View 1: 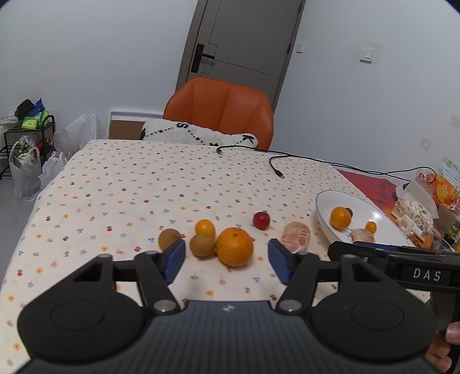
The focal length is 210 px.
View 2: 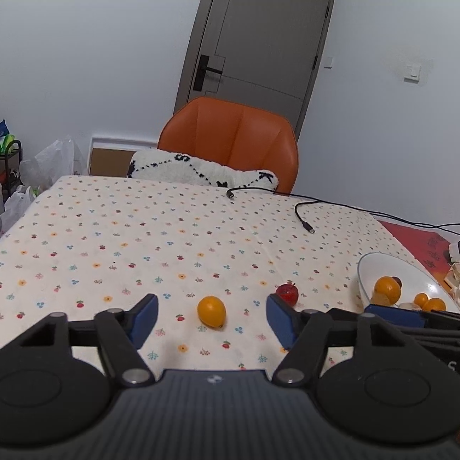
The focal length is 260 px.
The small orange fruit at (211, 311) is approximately 2.6 cm in width.
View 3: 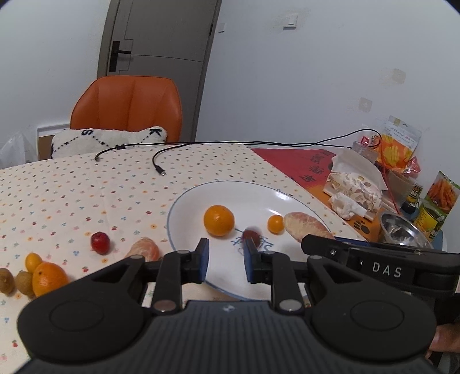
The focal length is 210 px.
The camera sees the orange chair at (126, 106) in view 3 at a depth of 77.5 cm.
